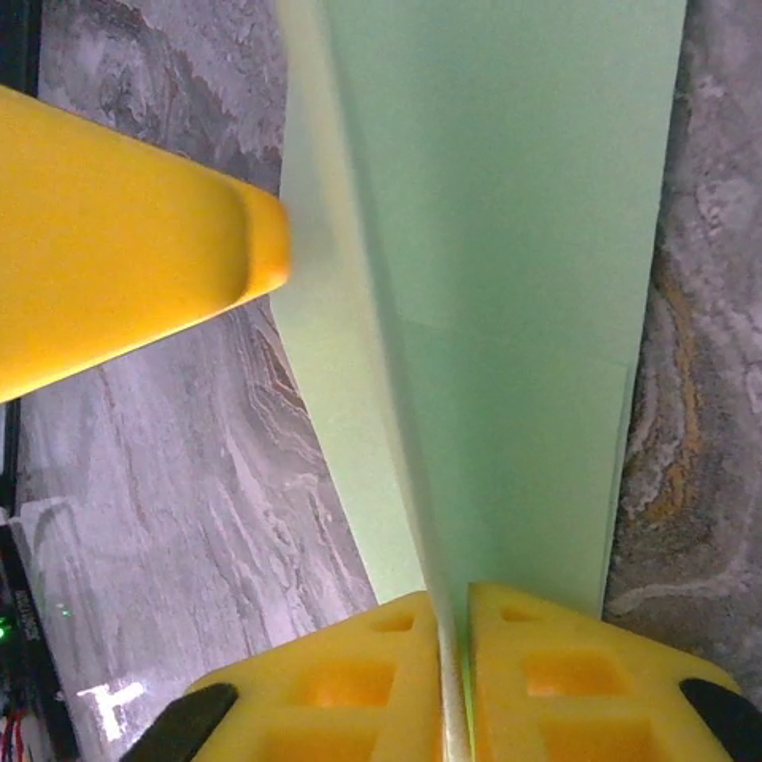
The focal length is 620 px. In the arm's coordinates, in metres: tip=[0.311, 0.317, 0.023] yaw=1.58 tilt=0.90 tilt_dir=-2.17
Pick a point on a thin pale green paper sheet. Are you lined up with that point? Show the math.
Thin pale green paper sheet: pixel (470, 194)
Going straight down, the gripper lands at: (494, 603)
Offset right in the picture ~ 0.000 m
Offset up in the picture ~ 0.066 m
Picture right, in the arm's axes = (cos(yaw), sin(yaw)) = (cos(1.58), sin(1.58)) = (-0.009, 1.000)
Picture up, in the arm's axes = (-sin(yaw), cos(yaw)) = (-1.000, -0.009)
Move = offset right * picture right + offset up * picture up = 0.000 * (-0.009, 1.000) + 0.066 * (-1.000, -0.009) = (-0.066, -0.001) m
New position = tip + move = (0.311, 0.317) + (-0.066, -0.001) = (0.245, 0.316) m
Length of the move = sqrt((-0.066)**2 + (-0.001)**2) = 0.066 m
Lined up (within 0.02 m)? 0.066 >= 0.02, so no
